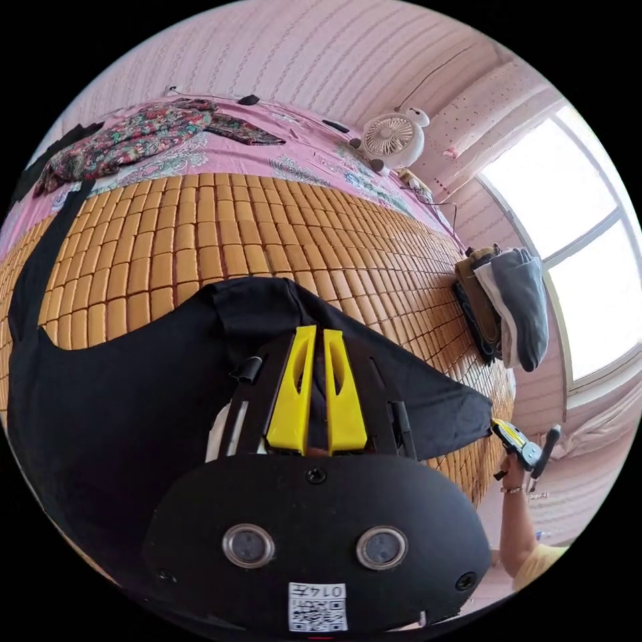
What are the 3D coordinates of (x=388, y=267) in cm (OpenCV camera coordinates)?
(10.6, -9.8, 29.2)

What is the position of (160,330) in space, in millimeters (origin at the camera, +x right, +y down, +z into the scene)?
(-132, 2, 117)

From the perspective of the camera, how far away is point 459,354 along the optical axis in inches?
12.89

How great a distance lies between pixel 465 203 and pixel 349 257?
4.769 feet

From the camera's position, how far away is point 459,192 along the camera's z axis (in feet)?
3.133

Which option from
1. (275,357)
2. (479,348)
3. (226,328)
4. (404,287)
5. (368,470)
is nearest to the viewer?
(368,470)

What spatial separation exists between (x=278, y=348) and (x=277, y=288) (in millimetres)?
93

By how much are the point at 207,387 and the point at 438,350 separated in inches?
12.95

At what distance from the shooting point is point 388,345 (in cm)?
22.2

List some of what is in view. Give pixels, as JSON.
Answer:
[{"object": "pink sheet", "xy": [301, 147]}, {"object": "small fan", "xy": [391, 137]}]

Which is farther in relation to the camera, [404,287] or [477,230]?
[477,230]

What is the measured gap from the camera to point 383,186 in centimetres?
48.2

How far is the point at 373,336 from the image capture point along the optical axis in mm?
213

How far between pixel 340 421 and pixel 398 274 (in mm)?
295

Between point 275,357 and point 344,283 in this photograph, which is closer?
point 275,357

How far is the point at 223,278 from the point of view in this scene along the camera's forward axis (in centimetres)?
15.8

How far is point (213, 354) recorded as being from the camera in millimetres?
137

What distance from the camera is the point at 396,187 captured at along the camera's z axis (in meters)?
0.560
